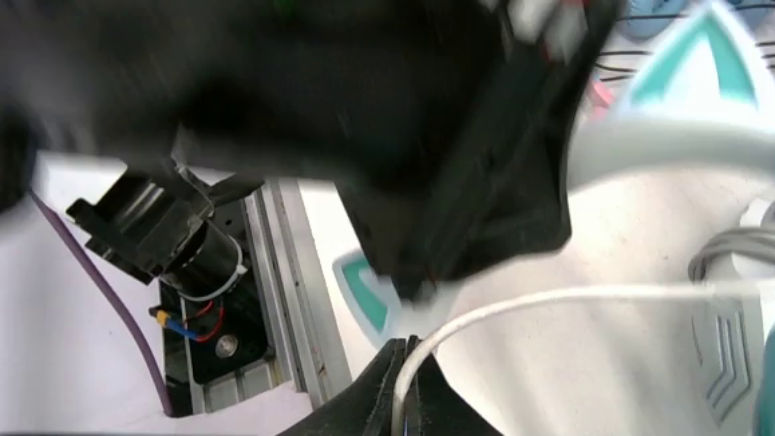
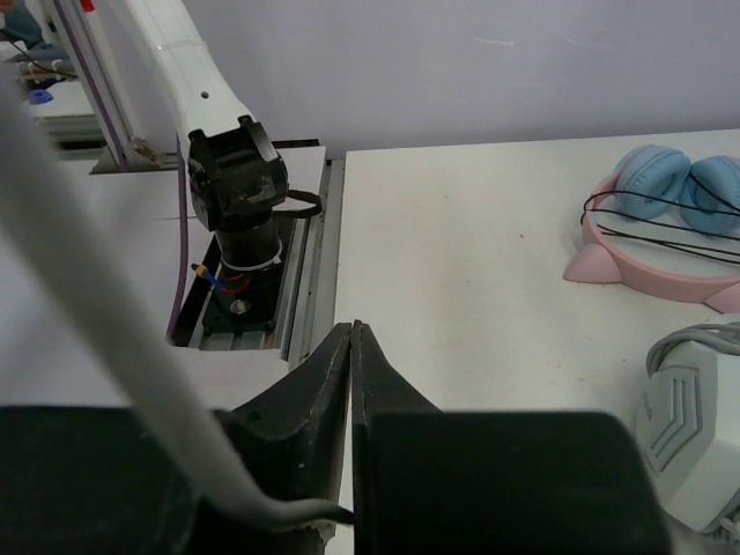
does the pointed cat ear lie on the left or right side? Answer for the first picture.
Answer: Right
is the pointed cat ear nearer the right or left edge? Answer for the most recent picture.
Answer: Right
